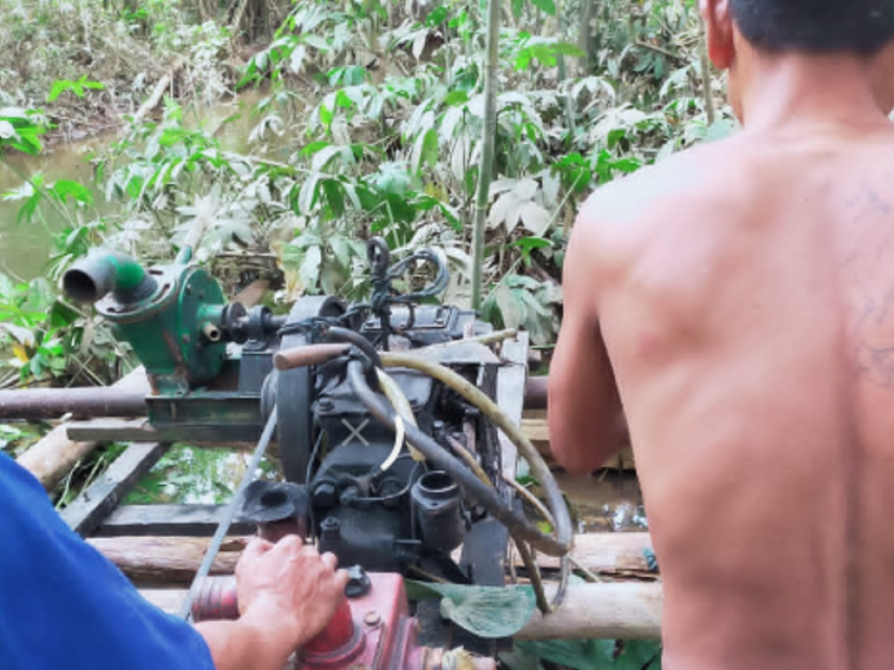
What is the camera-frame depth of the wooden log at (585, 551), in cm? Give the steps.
Edge pixels: (511, 551), (653, 551)
True span across the view ≈ 39.1 cm
Apparent span = 653 - 511 = 142 px
Focal length ≈ 860 px
Depth = focal length · true span / apparent span = 860 · 39.1 / 142 = 236.8 cm
